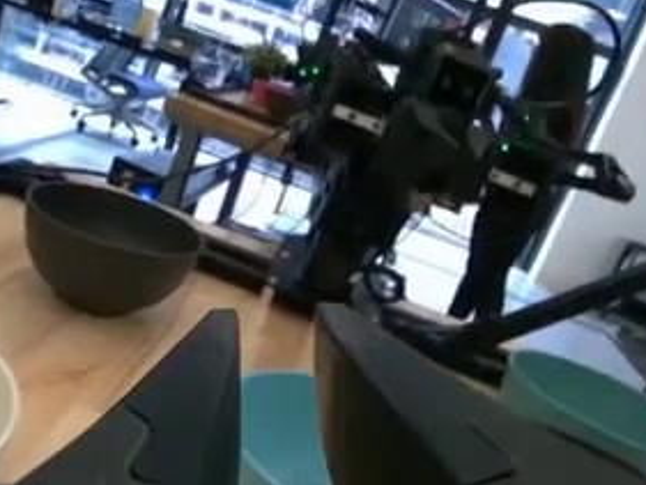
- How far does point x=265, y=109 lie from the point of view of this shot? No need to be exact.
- 2.35 m.
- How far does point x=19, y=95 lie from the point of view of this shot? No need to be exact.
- 4.76 m.
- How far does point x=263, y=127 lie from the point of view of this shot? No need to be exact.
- 2.07 m.
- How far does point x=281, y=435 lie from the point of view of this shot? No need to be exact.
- 0.43 m.
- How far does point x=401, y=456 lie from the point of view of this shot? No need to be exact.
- 0.07 m.
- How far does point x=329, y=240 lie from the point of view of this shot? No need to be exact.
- 0.76 m.
